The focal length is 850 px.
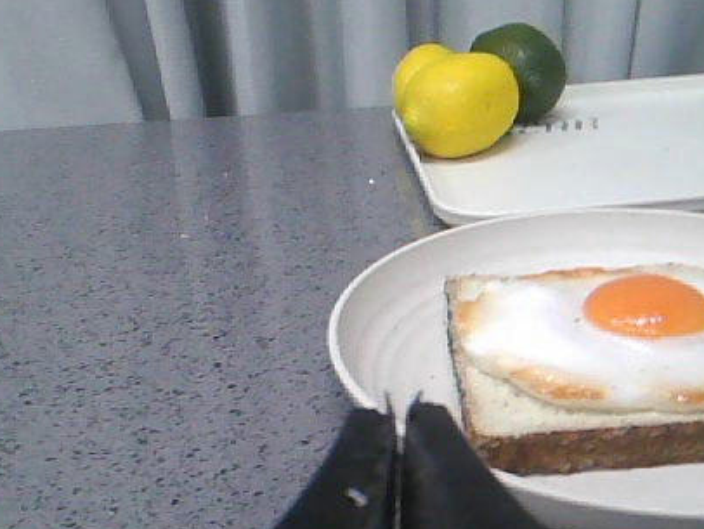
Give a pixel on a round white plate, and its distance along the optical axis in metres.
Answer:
[392, 330], 0.314 metres

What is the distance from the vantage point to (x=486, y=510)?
0.09 m

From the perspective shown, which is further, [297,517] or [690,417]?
[690,417]

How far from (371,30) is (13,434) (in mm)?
487

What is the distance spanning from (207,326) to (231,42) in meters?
0.41

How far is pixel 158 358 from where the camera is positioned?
33.1 cm

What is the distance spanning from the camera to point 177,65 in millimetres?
690

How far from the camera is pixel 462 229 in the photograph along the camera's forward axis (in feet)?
1.17

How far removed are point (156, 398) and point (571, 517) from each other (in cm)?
16.0

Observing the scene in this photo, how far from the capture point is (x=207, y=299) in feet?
1.24

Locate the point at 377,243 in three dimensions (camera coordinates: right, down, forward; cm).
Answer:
(1.3, -1.0, 42.5)

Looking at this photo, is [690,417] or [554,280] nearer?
[690,417]

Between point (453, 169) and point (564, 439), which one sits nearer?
point (564, 439)

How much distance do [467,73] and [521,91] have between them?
0.08m

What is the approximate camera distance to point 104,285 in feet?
1.32

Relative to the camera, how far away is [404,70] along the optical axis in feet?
1.94

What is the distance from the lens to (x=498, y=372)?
25.9 cm

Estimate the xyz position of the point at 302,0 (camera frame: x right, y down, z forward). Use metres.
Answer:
(-0.041, -0.219, 0.711)

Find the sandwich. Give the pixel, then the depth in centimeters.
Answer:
[654, 363], 25.2 centimeters
